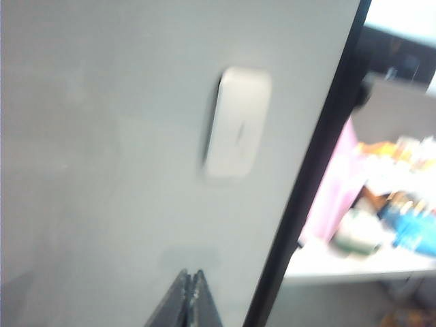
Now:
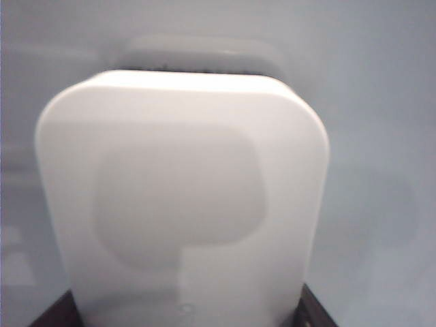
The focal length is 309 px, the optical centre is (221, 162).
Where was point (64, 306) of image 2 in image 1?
on the gripper
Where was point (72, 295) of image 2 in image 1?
on the gripper
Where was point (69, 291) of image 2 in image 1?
on the gripper
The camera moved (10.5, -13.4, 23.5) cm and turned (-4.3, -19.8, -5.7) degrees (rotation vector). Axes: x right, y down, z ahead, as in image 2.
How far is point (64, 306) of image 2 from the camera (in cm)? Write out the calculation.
In image 1: it moves with the camera, so can't triangulate
Depth by eye: about 8.5 cm
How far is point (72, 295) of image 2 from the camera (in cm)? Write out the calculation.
In image 1: it moves with the camera, so can't triangulate
Depth by eye: about 8.8 cm
